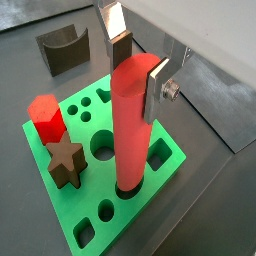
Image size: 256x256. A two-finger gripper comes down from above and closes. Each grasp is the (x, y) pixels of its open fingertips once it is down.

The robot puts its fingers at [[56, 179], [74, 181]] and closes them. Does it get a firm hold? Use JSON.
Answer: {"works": false, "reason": "too_narrow"}

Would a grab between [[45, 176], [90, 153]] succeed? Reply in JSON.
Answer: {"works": true}

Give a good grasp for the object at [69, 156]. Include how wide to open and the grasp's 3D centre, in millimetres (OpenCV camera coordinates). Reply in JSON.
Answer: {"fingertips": [[44, 178], [89, 150]], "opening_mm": 76, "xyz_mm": [-92, 43, 254]}

